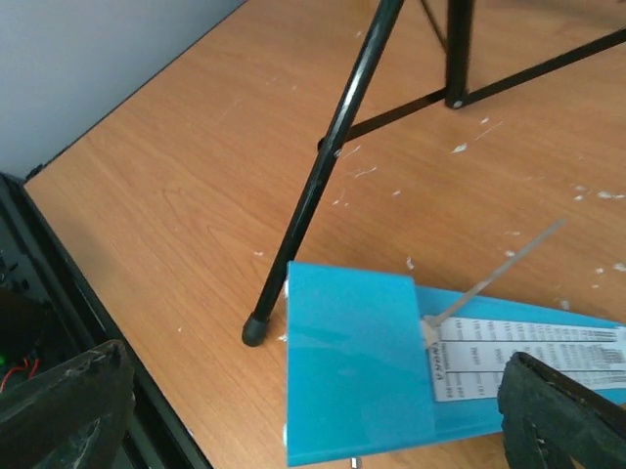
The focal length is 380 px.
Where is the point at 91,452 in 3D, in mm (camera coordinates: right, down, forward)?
(-47, 47, 80)

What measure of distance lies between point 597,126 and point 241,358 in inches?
13.68

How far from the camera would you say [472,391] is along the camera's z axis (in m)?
0.185

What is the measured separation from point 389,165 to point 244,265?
0.160m

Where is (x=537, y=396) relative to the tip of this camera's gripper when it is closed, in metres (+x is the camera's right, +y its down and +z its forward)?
(0.045, 0.001, -0.018)

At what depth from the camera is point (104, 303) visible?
36.1 centimetres

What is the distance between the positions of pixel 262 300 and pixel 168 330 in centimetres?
10.5

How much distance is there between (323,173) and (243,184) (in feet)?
0.538

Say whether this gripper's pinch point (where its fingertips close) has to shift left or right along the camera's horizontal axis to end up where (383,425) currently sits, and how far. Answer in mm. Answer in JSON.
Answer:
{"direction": "right", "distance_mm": 28}

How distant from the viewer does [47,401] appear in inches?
2.62

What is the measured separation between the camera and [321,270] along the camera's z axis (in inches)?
7.54

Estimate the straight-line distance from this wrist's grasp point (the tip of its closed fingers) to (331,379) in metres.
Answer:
0.075

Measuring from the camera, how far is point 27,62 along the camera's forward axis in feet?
1.627

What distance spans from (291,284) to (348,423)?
6.6cm

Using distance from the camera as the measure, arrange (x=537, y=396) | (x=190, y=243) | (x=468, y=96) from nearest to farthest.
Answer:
(x=537, y=396), (x=468, y=96), (x=190, y=243)

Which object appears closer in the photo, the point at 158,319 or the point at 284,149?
the point at 158,319

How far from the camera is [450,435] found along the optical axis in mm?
174

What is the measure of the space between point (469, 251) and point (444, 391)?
138 mm

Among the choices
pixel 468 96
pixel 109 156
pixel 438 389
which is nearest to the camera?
pixel 438 389

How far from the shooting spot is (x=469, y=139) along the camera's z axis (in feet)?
1.127

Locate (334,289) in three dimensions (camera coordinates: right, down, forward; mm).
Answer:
(10, 28, 186)

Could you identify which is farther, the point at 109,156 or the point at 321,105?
the point at 109,156

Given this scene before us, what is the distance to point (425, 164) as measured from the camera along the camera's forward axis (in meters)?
0.342

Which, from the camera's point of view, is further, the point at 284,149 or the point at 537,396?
the point at 284,149

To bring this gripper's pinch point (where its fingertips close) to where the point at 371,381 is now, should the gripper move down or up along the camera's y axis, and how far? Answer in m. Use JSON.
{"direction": "down", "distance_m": 0.032}

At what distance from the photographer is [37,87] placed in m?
0.515

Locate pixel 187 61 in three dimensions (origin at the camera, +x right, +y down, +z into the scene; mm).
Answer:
(-177, -243, 536)
